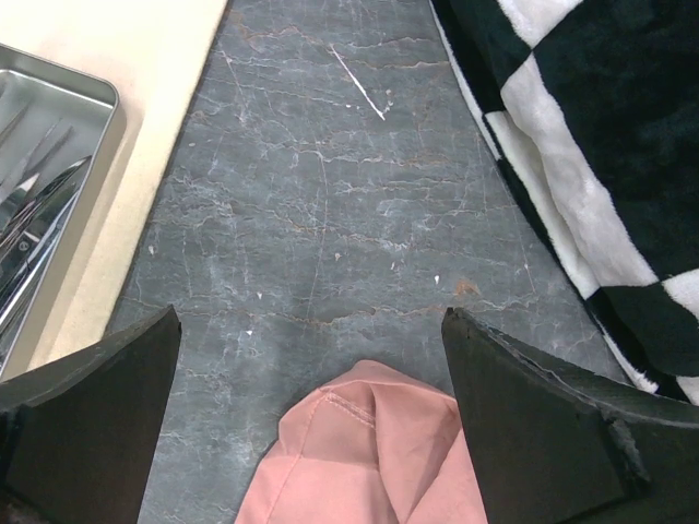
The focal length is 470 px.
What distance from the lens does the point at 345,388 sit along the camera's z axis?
28.4cm

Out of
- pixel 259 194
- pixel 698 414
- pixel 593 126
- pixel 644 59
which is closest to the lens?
pixel 698 414

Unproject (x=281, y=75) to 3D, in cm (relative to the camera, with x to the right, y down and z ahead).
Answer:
(-4.9, -13.2, 33.1)

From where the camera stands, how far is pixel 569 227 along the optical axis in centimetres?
32.0

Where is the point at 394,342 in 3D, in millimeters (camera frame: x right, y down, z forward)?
(29, 53, 317)

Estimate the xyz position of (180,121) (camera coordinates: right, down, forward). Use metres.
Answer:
(-0.110, -0.091, 0.299)

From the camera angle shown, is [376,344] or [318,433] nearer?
[318,433]

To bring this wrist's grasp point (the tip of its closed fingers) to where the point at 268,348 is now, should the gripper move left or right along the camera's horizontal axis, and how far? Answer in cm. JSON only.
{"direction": "left", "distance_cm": 3.8}

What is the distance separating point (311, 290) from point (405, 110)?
6.04 inches

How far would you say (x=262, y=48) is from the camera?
331 mm

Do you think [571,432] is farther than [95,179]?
No

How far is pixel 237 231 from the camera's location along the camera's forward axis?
11.87 inches

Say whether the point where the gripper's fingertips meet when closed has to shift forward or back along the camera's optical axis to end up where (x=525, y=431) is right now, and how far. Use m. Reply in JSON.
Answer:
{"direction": "back", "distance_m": 0.055}

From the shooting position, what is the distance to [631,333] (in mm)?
329

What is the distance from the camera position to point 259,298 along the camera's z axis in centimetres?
29.7

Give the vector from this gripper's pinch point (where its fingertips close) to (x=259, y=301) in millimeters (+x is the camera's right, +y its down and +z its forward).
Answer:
(-45, 8, 148)

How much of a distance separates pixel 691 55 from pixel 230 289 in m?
0.263

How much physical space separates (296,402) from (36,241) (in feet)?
0.598

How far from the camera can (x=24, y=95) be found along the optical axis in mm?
277

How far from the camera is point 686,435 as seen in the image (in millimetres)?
55

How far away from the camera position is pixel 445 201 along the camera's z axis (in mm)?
348

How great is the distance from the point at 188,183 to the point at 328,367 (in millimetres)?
148

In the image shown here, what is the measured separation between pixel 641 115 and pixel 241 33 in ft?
0.829

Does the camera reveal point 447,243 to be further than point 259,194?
Yes

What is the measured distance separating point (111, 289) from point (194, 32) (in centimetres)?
18.4

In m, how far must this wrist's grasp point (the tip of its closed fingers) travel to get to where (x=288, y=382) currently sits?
0.157

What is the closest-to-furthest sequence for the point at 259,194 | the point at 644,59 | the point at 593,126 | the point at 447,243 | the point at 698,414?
the point at 698,414 → the point at 644,59 → the point at 593,126 → the point at 259,194 → the point at 447,243
